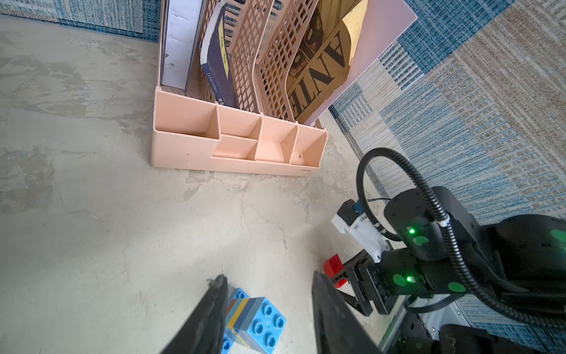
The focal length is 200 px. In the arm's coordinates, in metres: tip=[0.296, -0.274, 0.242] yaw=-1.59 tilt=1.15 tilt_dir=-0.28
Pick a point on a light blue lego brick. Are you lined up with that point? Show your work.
Light blue lego brick: pixel (264, 323)
Where the gripper would land if lowered straight down: (188, 306)
Gap right in the picture ≈ 0.049 m
Gap up in the picture ≈ -0.016 m
Picture right, in the arm's axes = (cos(yaw), sin(yaw)) = (cos(-1.59), sin(-1.59)) = (-0.019, -1.000)
Picture up, in the arm's axes = (-sin(yaw), cos(yaw)) = (1.000, -0.019)
Move = gap right × picture right + gap up × picture up = 0.049 × (-0.019, -1.000) + (-0.016) × (1.000, -0.019) = (-0.017, -0.049) m
New position = tip + move = (0.296, -0.274) + (-0.017, -0.049) = (0.279, -0.323) m
Distance to move = √((-0.017)² + (-0.049)²) = 0.052 m
Lined up (within 0.02 m)? 0.052 ≥ 0.02, so no
